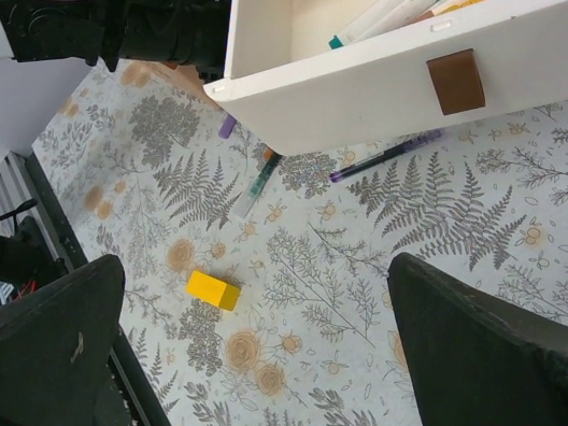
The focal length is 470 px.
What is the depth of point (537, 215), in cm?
36.1
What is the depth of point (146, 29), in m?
0.393
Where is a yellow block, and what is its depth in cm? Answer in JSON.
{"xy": [208, 288], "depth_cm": 47.6}
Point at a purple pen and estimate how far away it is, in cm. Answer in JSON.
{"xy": [395, 152], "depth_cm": 44.4}
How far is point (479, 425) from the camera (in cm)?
8.9
